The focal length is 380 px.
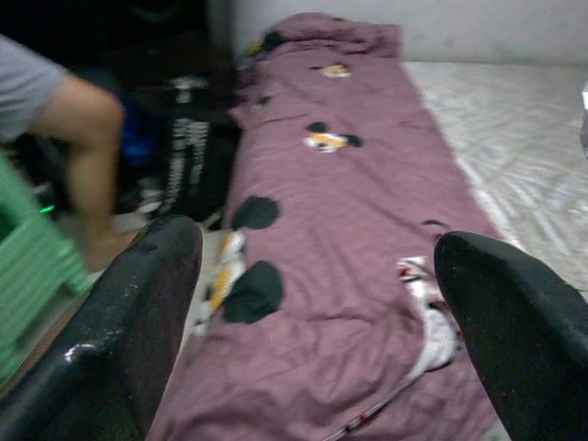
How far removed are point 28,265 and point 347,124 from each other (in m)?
0.775

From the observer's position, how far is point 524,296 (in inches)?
2.64

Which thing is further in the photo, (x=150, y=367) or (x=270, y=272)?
(x=270, y=272)

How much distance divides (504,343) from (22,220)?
3.109ft

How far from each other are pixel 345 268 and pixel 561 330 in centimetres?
43.1

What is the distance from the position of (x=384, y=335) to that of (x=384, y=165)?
0.425m

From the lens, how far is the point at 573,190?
2.348ft

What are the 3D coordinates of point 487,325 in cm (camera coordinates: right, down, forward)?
(4.1, 2.2, 7.9)

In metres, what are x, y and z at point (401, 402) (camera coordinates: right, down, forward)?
(0.097, 0.166, 0.342)

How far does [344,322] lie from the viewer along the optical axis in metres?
0.405

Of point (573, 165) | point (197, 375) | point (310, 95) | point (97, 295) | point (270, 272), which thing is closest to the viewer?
point (97, 295)

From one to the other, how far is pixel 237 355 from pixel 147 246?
35.7 centimetres

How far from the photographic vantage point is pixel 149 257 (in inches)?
2.86

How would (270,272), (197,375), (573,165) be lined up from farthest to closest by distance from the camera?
(573,165), (270,272), (197,375)

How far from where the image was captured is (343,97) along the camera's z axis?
3.236 ft

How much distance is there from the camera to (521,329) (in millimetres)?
68

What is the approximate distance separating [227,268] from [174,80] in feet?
2.561

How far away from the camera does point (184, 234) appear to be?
0.289 ft

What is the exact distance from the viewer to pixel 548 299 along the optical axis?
0.064 m

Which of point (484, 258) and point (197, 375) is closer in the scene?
point (484, 258)

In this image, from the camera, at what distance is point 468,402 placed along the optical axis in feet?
1.099

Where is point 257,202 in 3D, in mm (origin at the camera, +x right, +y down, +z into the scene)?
(-63, -32, 623)
